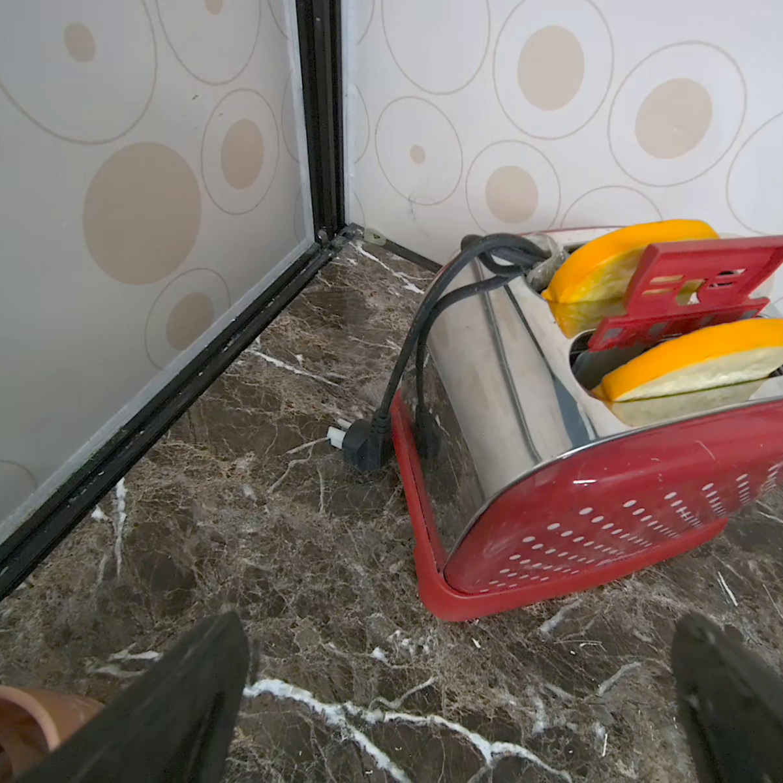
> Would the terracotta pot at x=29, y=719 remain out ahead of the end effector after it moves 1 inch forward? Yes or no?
yes
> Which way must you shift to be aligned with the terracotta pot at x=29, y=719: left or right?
For alignment with the terracotta pot at x=29, y=719, the direction of travel is left.
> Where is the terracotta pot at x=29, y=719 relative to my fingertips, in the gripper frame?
The TCP reaches the terracotta pot at x=29, y=719 after a tool-frame translation of 18.2 cm left, 11.5 cm down and 4.5 cm forward.
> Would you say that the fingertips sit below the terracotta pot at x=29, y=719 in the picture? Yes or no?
No.
